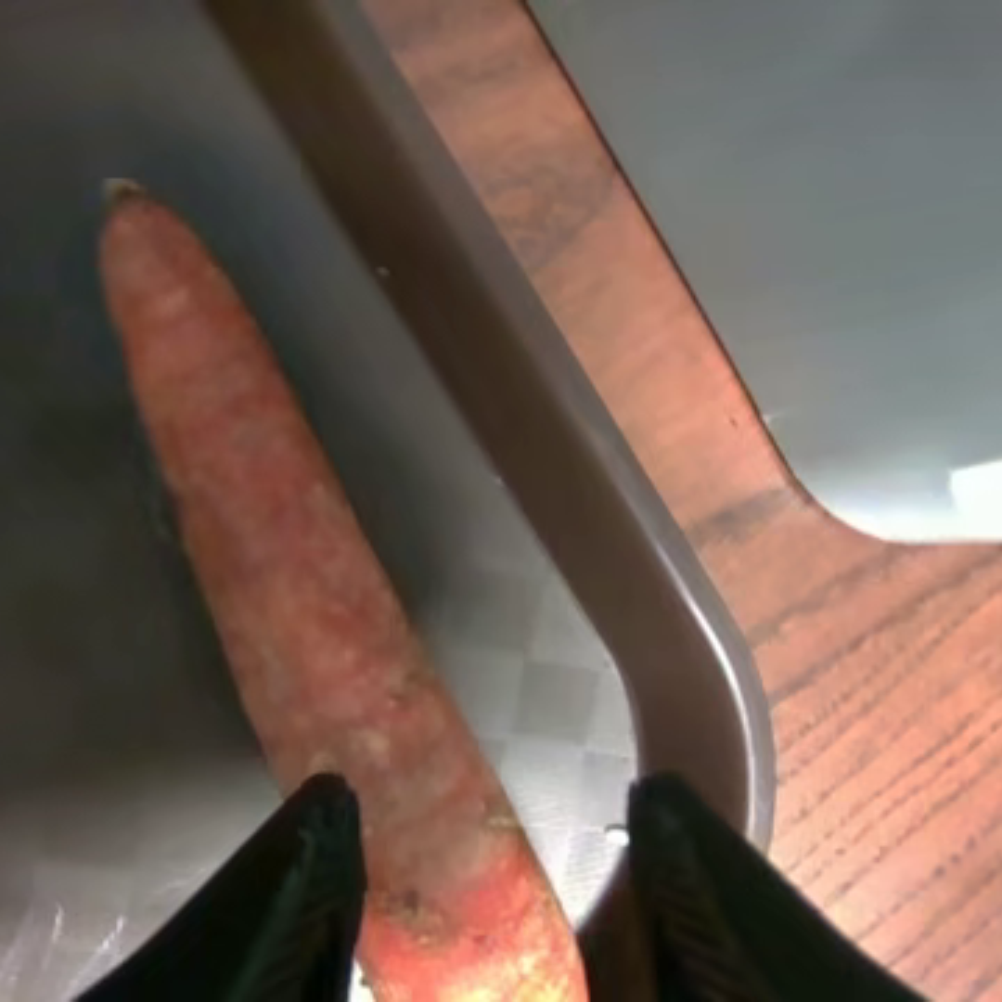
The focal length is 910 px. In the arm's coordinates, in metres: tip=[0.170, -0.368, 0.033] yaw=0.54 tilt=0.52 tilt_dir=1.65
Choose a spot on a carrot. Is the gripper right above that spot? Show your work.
Carrot: pixel (352, 711)
Where the gripper would land: (446, 779)
Gap right in the picture ≈ -0.012 m
Gap up in the picture ≈ 0.009 m
Picture right, in the arm's axes = (cos(yaw), sin(yaw)) = (cos(0.54), sin(0.54)) = (0.858, 0.514)
Picture up, in the arm's axes = (-sin(yaw), cos(yaw)) = (-0.514, 0.858)
Move = gap right × picture right + gap up × picture up = -0.012 × (0.858, 0.514) + 0.009 × (-0.514, 0.858) = (-0.015, 0.002) m
New position = tip + move = (0.170, -0.368) + (-0.015, 0.002) = (0.155, -0.366) m
Distance to move = √((-0.015)² + 0.002²) = 0.015 m
Lined up (within 0.02 m)? 0.015 < 0.02, so yes
